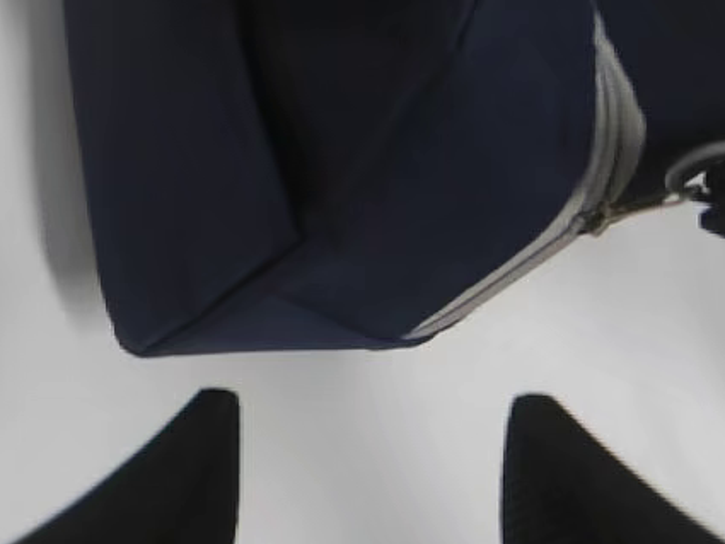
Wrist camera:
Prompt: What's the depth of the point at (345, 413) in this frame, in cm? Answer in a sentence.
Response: The depth of the point at (345, 413) is 37.9 cm.

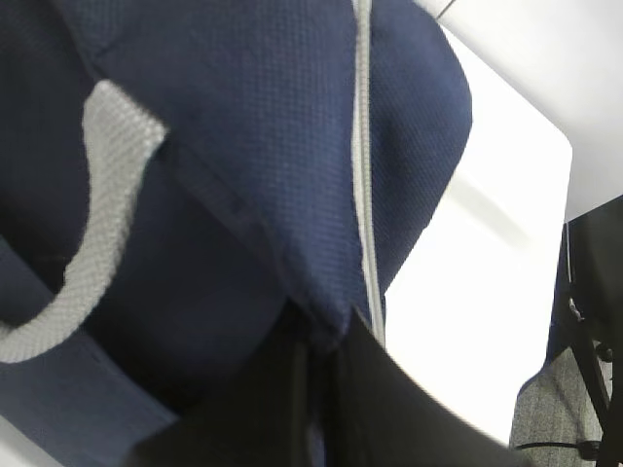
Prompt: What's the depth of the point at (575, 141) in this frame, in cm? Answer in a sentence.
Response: The depth of the point at (575, 141) is 73.8 cm.

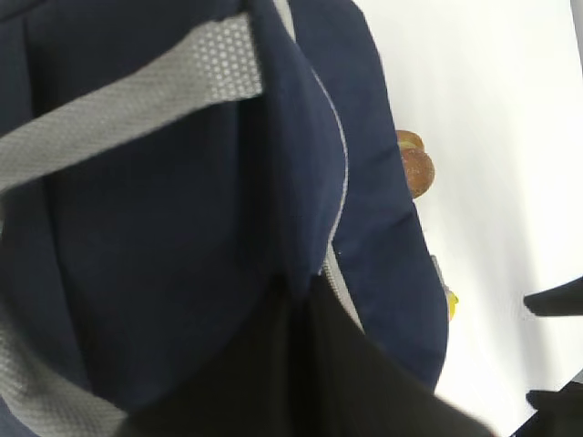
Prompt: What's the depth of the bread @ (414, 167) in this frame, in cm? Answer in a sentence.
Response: The depth of the bread @ (414, 167) is 36.4 cm.

